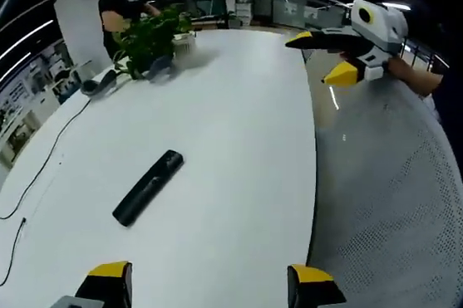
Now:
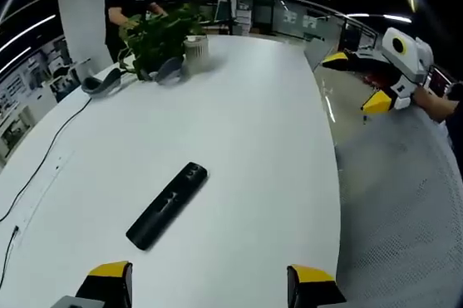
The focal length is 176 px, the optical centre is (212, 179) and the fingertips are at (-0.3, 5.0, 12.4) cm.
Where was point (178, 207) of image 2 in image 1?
[157, 188]
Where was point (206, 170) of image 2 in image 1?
[182, 156]
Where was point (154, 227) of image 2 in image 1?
[136, 206]
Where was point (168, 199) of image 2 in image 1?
[149, 181]
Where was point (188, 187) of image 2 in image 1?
[166, 171]
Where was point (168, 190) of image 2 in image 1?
[150, 174]
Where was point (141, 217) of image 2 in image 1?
[126, 198]
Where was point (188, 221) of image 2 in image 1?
[167, 205]
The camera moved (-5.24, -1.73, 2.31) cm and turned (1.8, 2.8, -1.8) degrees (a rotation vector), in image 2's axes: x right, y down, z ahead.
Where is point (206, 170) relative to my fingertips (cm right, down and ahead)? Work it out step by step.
Match in image 1: (182, 156)
Lens distortion: small
Corrected for the turn = (182, 156) rotated by (-1.8, -2.8, 1.8) degrees = (174, 160)
Disparity in x = 174 - 206 = -32 px
Pixels from centre = 174 - 212 = -38 px
Depth = (focal length * move right - pixels from centre * move ahead) / disparity = (176 * (-5.24) - (-38) * 2.31) / (-32) = (-922.24 - (-87.78)) / (-32) = -834.46 / (-32) = 26.1 cm
Right of the camera = (x - centre x) * depth / focal length = (206 - 212) * 26.1 / 176 = -0.9 cm
Down from the camera = (y - centre y) * depth / focal length = (170 - 179) * 26.1 / 176 = -1.3 cm
Offset = (right, down, depth) - fingertips = (-0.9, -1.3, 26.1) - (-0.3, 5.0, 12.4) = (-0.6, -6.3, 13.7) cm
If I closed now, would that point be between the fingertips? no
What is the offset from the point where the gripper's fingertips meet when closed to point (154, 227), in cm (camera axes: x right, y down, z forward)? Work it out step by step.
Match in image 1: (136, 206)
Lens distortion: too large to triangulate
Depth ≈ 21.7 cm
Right of the camera ≈ -7.6 cm
Down from the camera ≈ 6.2 cm
Offset = (right, down, depth) - fingertips = (-7.6, 6.2, 21.7) - (-0.3, 5.0, 12.4) = (-7.3, 1.2, 9.3) cm
If I closed now, would that point be between the fingertips? no
